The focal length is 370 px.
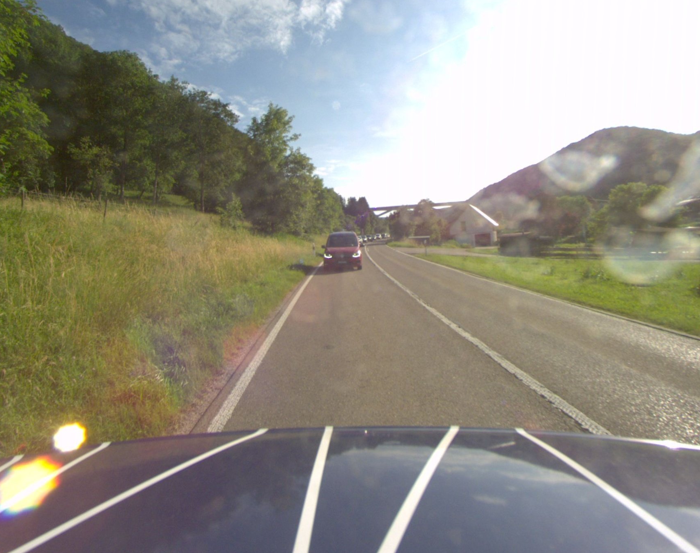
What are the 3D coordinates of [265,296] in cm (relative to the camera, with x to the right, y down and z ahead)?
(-219, 49, 953)

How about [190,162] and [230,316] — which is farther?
[190,162]

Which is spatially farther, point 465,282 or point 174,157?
point 174,157

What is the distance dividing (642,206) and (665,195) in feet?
14.9

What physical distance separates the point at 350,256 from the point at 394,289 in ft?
18.8

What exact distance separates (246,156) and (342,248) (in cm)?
2192

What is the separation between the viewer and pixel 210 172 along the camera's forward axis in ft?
167

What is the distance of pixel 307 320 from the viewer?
765 cm

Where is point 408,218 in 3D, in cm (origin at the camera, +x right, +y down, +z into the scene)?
(942, -967, 6084)

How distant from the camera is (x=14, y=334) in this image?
437 cm

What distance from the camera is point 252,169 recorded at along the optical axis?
3345 cm

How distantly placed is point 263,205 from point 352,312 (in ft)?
97.0

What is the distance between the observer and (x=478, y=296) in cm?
964

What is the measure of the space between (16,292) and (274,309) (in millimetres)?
4592

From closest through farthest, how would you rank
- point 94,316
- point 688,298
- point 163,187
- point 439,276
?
point 94,316
point 688,298
point 439,276
point 163,187

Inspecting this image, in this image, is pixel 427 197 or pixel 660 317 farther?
pixel 427 197

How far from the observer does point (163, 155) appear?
47.8 meters

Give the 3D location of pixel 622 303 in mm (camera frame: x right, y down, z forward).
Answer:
(6000, 564, 8689)

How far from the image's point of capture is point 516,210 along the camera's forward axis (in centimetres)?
7670

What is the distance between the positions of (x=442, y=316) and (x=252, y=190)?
1157 inches

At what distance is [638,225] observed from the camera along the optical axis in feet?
160

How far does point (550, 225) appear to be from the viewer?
68.6m

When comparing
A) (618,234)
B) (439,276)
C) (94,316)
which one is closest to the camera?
(94,316)
